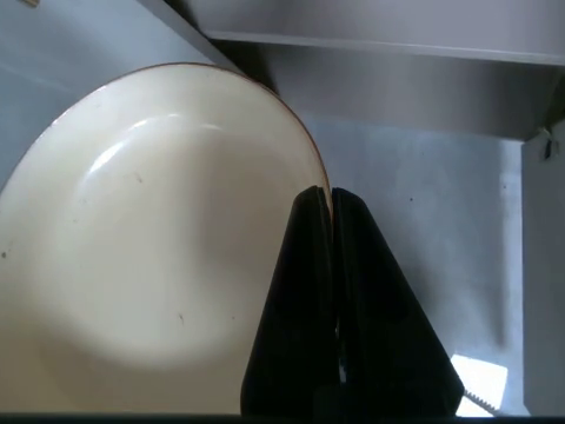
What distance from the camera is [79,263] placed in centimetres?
17.2

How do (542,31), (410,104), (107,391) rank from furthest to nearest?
(410,104)
(542,31)
(107,391)

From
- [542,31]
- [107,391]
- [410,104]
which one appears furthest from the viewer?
[410,104]

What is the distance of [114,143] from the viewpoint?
0.180 m

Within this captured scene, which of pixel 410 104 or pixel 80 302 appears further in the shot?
pixel 410 104

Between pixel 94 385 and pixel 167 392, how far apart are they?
0.096 ft

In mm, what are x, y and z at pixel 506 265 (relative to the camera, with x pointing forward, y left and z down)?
(655, -396, 95)

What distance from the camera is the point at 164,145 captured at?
6.85 inches

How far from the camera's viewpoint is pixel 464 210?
673mm

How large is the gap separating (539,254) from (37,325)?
517mm

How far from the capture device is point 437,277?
0.692 metres

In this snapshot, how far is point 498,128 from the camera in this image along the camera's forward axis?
577 mm

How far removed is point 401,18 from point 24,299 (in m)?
0.366

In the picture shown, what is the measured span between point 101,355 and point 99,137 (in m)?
0.095

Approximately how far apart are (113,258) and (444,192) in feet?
2.072

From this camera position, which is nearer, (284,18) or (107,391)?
(107,391)

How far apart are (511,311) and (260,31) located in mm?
622

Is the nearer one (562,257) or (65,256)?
(65,256)

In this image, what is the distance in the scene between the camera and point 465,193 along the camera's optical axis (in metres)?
0.671

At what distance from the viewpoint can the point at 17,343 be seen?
0.155 meters

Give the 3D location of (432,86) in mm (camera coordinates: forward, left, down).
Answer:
(599, -240, -200)

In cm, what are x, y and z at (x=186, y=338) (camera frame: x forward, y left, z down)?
(15.9, 3.9, 5.2)

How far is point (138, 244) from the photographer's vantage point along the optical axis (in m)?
0.171
